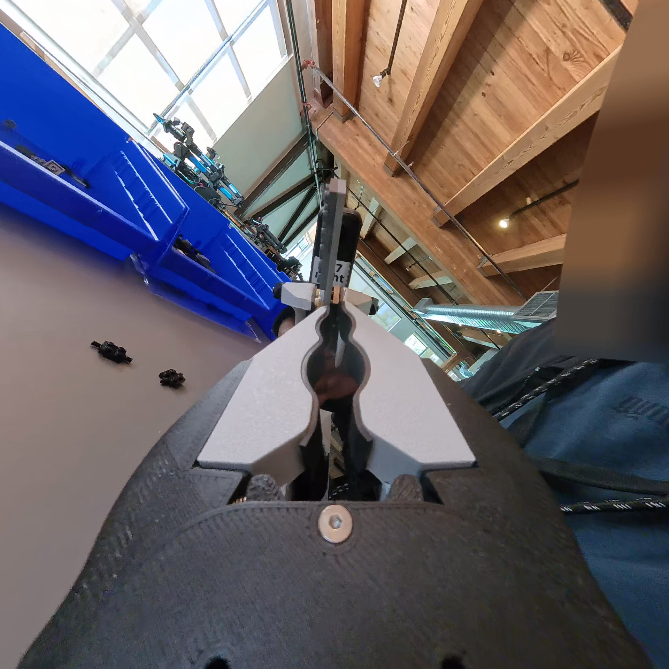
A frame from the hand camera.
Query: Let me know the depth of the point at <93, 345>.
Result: Around 208 mm
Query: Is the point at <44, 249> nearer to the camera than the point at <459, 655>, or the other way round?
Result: The point at <459, 655>
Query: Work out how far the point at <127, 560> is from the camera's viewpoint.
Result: Around 49 mm
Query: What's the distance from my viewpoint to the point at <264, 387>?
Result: Around 84 mm
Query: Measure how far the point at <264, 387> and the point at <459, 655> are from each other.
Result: Around 66 mm
